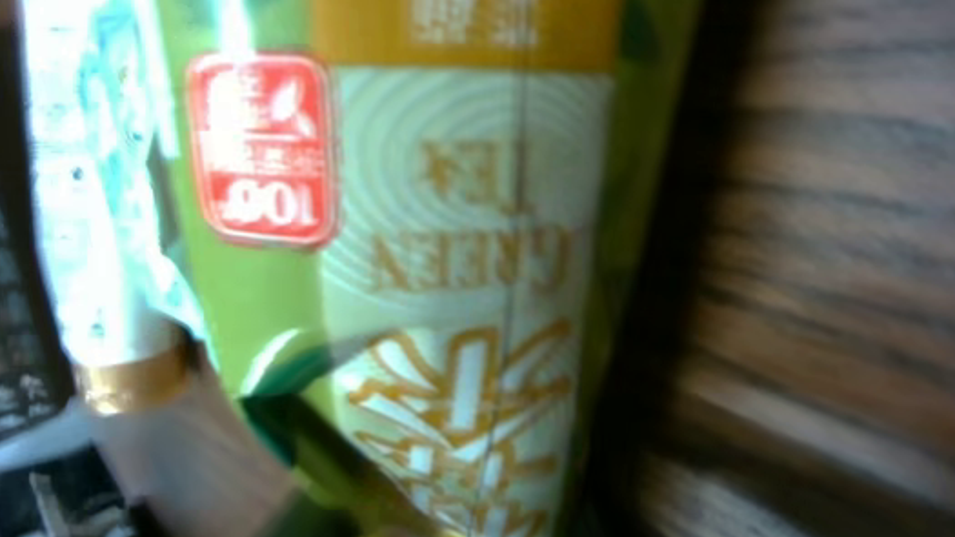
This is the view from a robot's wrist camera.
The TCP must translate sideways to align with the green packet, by 0.004 m left.
